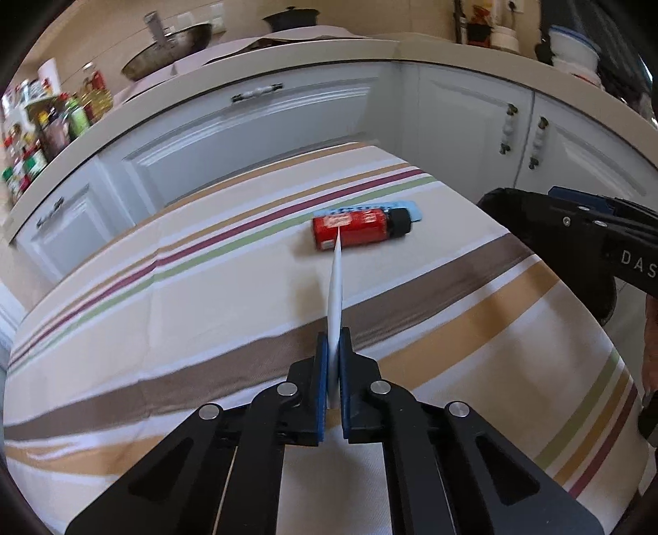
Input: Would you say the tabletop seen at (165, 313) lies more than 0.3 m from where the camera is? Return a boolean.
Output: false
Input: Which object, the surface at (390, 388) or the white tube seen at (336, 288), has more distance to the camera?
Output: the white tube seen at (336, 288)
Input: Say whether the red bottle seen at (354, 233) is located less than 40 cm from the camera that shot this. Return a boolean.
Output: true
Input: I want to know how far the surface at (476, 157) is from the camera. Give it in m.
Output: 0.497 m
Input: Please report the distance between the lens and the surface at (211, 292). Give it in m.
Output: 0.170 m
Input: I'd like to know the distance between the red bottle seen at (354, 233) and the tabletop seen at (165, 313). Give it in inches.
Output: 6.1 in
